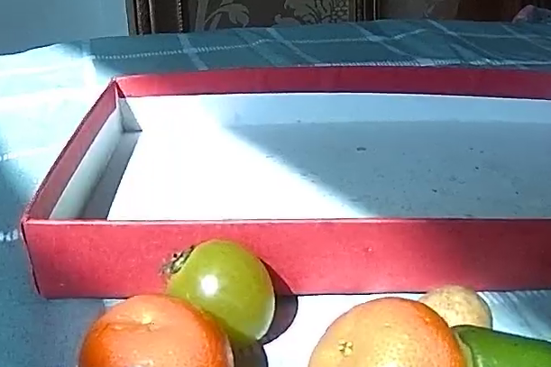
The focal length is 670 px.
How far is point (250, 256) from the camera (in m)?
0.221
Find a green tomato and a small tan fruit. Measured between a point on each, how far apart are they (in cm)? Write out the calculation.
Green tomato: at (219, 279), depth ≈ 21.0 cm
Small tan fruit: at (464, 303), depth ≈ 20.1 cm
Offset in the image plane ≈ 7.6 cm
Depth offset = 21.0 − 20.1 = 0.9 cm
Distance = √(offset in the image plane² + depth offset²) = √(7.6² + 0.9²) = 7.7 cm
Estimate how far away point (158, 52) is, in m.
0.573
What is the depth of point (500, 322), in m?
0.230
